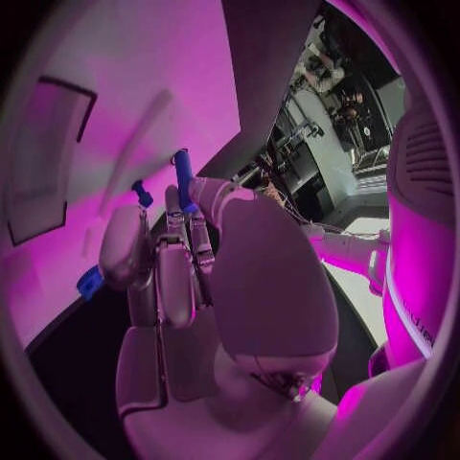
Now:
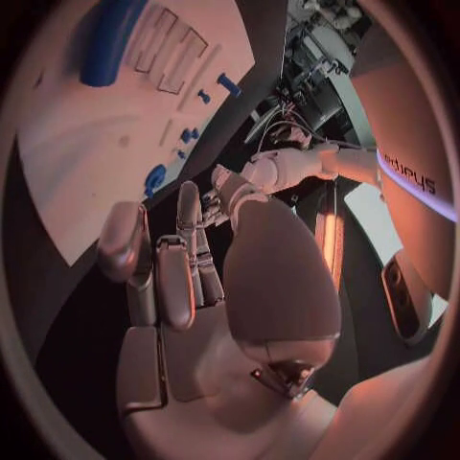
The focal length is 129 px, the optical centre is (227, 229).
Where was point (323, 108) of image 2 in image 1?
[301, 173]
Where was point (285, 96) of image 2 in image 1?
[267, 166]
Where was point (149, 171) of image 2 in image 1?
[79, 276]
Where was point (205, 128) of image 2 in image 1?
[164, 211]
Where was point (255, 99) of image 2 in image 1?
[234, 168]
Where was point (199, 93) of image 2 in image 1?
[134, 187]
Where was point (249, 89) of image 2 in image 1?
[228, 161]
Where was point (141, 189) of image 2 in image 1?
[75, 290]
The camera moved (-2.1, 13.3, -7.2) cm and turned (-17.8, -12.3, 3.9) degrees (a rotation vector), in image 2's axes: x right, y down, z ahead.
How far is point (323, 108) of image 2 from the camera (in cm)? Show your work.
In image 1: (301, 173)
Lens distortion: too large to triangulate
Depth ≈ 85.3 cm
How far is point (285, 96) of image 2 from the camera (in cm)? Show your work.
In image 1: (267, 166)
Lens distortion: too large to triangulate
Depth ≈ 47.8 cm
